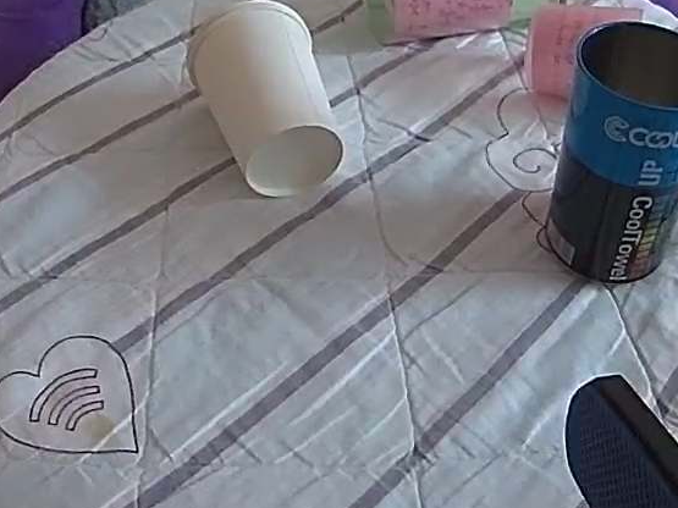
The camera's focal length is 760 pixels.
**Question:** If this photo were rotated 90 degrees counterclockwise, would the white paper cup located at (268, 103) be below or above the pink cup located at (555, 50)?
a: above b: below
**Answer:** b

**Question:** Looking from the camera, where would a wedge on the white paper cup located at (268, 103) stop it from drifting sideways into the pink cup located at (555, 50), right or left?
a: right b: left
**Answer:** a

